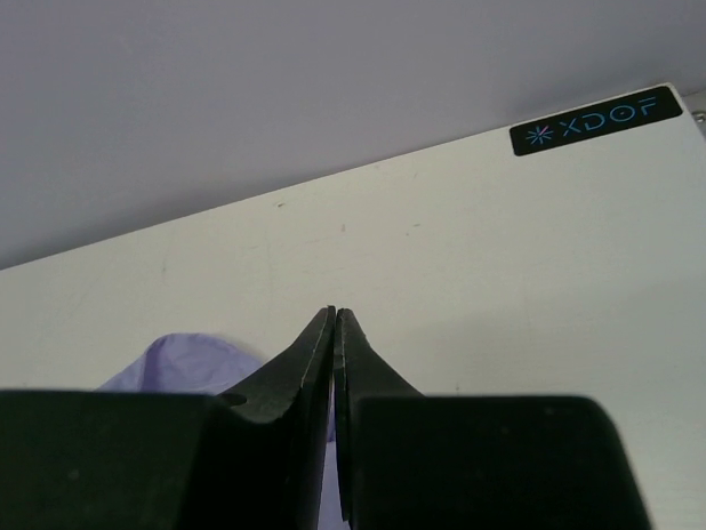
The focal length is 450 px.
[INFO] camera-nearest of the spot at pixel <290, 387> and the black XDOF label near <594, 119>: the spot at pixel <290, 387>
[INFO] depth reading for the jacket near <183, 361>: 13.3 inches
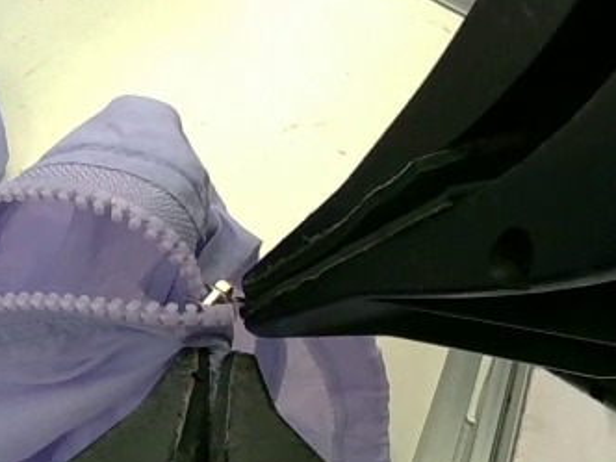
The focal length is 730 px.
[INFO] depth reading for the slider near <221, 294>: 6.0 inches
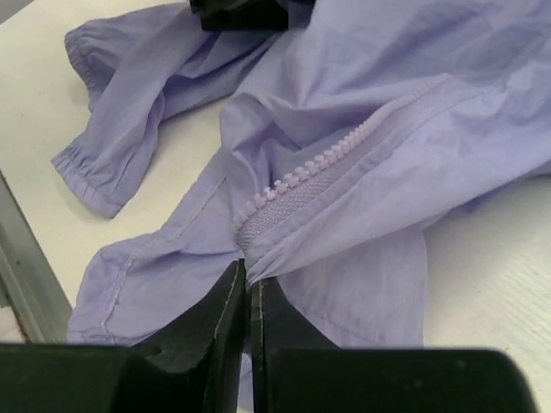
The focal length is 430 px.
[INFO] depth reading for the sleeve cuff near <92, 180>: 14.1 inches
